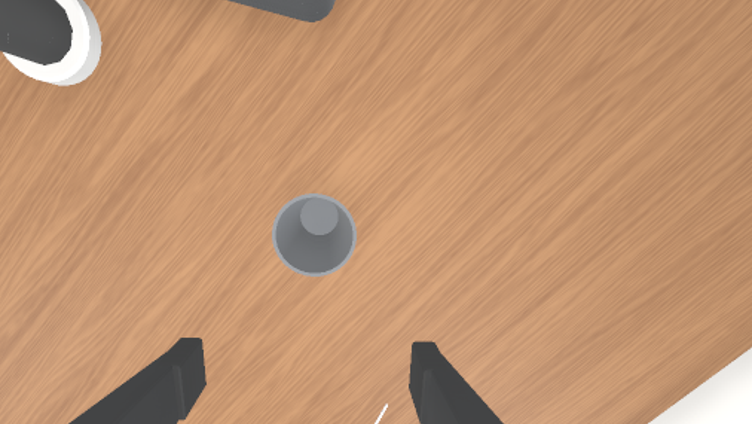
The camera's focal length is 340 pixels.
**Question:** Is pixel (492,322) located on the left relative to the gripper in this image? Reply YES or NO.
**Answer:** NO.

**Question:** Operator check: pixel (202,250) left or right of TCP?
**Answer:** left

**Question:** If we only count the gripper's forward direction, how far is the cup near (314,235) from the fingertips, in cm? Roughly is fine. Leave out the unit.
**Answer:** 27

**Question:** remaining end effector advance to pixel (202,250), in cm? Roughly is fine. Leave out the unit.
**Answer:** 27

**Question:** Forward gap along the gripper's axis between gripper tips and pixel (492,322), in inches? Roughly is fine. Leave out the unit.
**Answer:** 11

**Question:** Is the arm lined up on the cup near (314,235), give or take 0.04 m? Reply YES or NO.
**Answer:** YES.

